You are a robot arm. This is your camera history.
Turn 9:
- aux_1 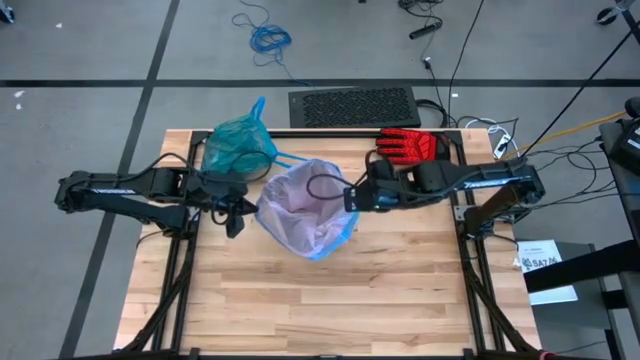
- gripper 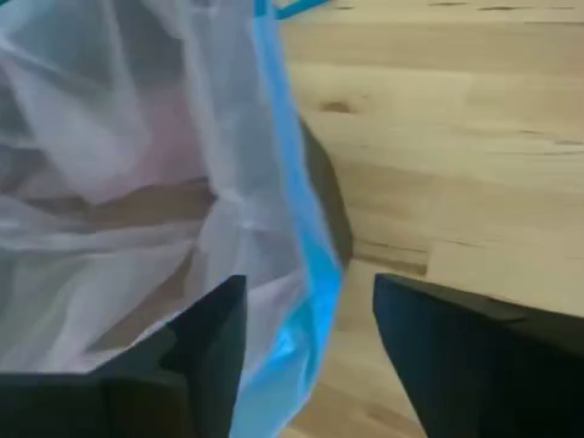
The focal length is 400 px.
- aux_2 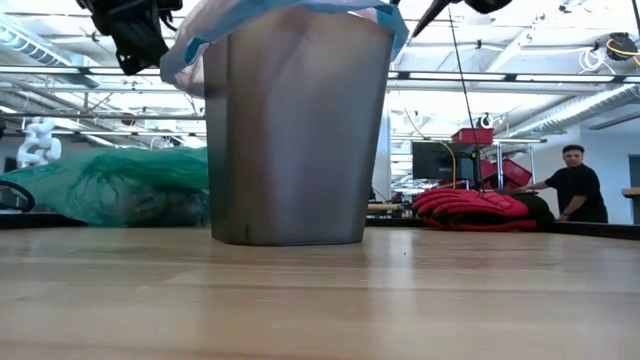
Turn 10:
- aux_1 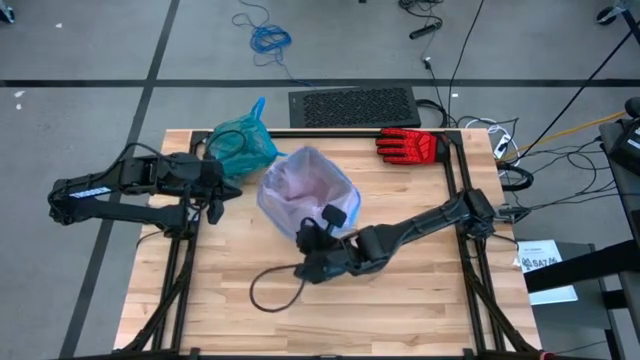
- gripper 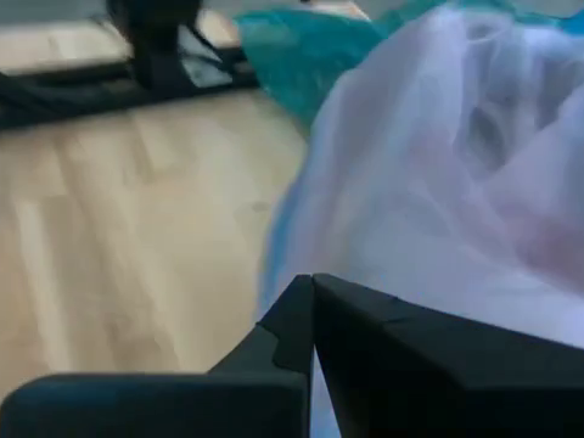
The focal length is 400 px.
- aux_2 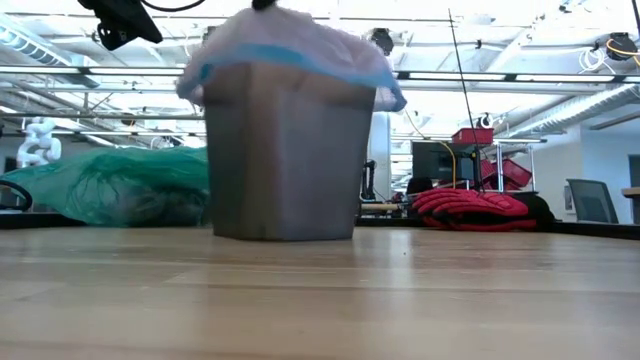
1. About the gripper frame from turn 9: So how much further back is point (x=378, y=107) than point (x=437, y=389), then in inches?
11.8 inches
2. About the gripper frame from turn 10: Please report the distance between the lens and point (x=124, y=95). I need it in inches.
17.2 inches
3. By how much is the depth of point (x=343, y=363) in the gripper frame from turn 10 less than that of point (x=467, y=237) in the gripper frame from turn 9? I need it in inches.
10.7 inches
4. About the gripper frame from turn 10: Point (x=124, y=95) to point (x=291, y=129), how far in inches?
7.8 inches
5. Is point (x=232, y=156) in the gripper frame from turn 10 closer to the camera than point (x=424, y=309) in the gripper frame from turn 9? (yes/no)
no
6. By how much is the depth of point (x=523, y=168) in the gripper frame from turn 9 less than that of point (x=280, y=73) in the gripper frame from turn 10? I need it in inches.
5.5 inches
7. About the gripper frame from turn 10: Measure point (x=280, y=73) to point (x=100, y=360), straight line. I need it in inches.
13.9 inches
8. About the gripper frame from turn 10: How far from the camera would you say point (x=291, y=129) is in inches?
19.1 inches
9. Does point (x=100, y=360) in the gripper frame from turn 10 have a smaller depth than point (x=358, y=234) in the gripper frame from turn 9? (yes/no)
yes
